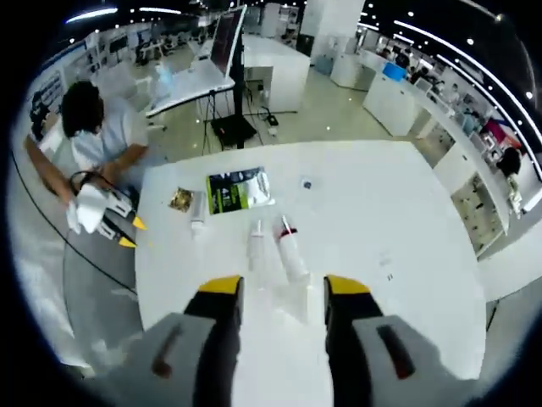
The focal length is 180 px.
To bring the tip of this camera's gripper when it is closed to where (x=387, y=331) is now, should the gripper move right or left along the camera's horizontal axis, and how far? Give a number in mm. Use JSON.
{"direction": "right", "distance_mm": 30}

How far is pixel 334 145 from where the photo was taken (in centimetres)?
58.5

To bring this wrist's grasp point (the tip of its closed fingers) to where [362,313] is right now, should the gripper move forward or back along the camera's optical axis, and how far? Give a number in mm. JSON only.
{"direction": "back", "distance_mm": 63}

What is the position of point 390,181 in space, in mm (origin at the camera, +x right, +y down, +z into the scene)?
(376, -60, 531)

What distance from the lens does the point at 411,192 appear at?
0.521 metres

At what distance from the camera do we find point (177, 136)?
1640mm

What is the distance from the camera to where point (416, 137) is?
240.6 cm

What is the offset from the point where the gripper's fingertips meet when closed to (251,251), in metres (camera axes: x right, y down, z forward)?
(-0.070, 0.047, 0.208)

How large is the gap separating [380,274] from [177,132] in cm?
216.3

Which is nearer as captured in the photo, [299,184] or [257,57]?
[299,184]

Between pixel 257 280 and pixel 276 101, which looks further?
pixel 276 101

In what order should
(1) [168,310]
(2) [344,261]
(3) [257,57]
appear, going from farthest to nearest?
(3) [257,57], (2) [344,261], (1) [168,310]

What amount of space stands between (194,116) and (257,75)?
4.118ft

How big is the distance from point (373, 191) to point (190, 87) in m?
0.632

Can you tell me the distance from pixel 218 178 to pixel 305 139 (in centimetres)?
155.2

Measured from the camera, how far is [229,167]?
0.473 metres

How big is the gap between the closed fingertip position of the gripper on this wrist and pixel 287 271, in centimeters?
23.2

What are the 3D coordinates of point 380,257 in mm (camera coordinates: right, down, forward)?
(248, 146, 381)

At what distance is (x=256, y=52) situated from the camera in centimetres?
137.7

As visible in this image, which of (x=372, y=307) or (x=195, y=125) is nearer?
(x=372, y=307)

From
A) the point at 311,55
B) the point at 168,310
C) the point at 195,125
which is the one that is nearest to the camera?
the point at 168,310

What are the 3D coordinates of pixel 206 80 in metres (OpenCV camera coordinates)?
(-0.225, -0.351, 0.407)

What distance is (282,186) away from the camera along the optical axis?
458 mm

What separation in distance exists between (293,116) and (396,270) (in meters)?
2.088

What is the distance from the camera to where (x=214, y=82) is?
397 mm

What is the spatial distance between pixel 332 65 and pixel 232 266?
424.4cm

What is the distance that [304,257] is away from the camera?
364 millimetres
